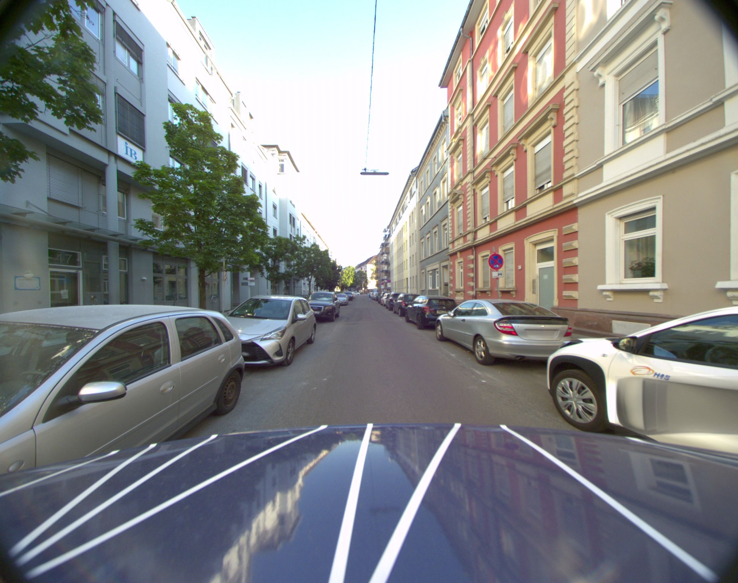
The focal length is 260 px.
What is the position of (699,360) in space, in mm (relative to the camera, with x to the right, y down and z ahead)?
(2463, 497, 1941)

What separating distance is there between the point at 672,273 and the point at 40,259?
16946 mm

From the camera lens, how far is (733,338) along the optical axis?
72.0 inches

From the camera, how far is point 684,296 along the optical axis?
5467mm

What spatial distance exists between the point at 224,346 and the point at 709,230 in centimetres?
892

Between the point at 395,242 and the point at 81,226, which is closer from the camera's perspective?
the point at 81,226

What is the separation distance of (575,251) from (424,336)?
18.2 ft

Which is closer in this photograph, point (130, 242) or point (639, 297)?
point (639, 297)

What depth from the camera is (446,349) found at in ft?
24.8

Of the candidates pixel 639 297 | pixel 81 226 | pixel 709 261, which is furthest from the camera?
pixel 81 226

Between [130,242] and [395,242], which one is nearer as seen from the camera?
[130,242]

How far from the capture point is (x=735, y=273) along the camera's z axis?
4.70 meters

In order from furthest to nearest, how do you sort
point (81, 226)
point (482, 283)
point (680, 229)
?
point (482, 283) → point (81, 226) → point (680, 229)

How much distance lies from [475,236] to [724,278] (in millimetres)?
11008

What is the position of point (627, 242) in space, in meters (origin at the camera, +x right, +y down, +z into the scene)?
(6.73, -1.35, 6.80)

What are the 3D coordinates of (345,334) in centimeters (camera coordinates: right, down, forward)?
(-101, 162, 1063)

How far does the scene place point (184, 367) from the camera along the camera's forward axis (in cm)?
273

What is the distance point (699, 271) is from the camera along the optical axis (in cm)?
521

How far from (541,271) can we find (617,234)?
328 cm

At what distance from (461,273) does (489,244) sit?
4199 mm

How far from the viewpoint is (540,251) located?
1014 centimetres

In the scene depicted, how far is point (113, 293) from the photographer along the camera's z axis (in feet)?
31.5

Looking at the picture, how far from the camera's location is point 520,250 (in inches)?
432
